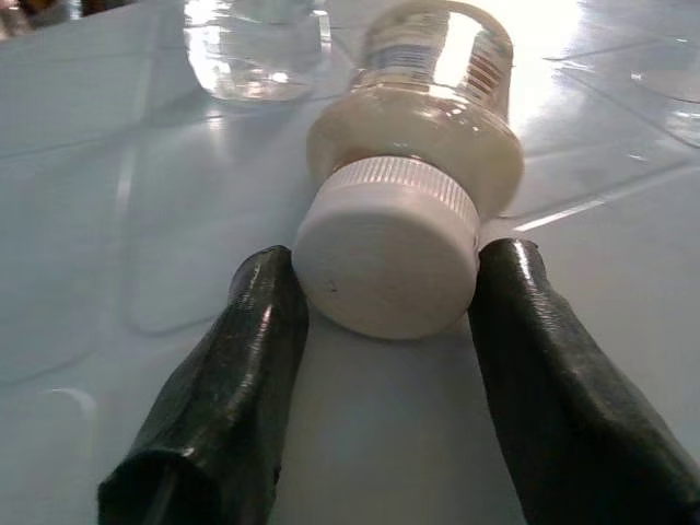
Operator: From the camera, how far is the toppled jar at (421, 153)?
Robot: 3.9 inches
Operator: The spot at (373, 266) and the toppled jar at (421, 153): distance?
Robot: 1.2 inches
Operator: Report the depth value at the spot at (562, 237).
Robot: 5.1 inches
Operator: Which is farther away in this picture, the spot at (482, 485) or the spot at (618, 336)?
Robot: the spot at (618, 336)
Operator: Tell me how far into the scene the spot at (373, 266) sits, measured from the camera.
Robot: 3.5 inches
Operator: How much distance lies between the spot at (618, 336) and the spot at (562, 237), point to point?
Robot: 1.5 inches
